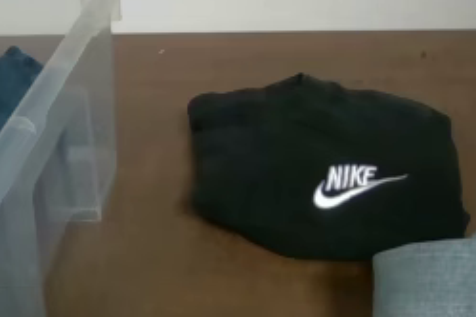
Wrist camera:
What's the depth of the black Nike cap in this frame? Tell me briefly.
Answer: Measured from the camera, the black Nike cap is 35.3 cm away.
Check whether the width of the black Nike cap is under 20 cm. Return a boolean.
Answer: True
